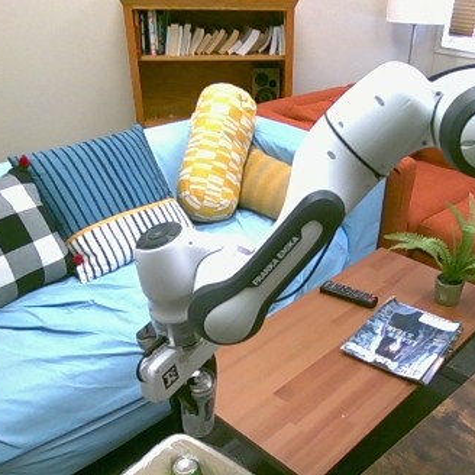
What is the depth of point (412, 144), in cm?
69.9
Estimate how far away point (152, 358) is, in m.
0.864
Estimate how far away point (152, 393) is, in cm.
87.4
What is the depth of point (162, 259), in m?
0.786
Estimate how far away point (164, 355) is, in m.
0.869
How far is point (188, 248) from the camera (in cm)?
80.0
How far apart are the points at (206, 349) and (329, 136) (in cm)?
41.6
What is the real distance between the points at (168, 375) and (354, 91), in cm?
48.6
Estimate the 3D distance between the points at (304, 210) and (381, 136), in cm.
12.3
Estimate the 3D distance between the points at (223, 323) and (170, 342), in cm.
16.3
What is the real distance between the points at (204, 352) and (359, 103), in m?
0.469
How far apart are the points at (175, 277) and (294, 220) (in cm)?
20.3
